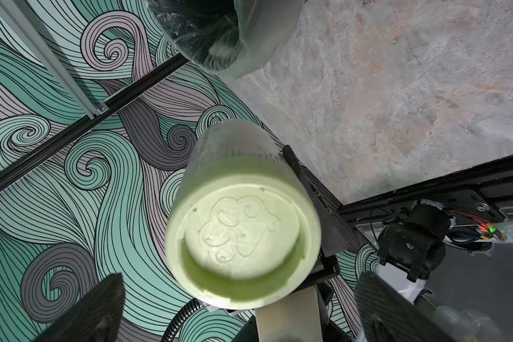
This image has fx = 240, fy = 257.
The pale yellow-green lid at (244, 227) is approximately 7.4 cm in width.
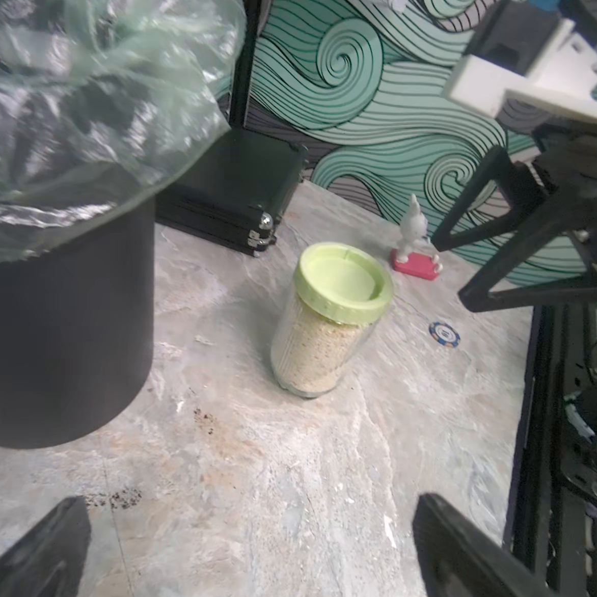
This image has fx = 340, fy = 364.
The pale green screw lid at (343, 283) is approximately 7.6 cm in width.
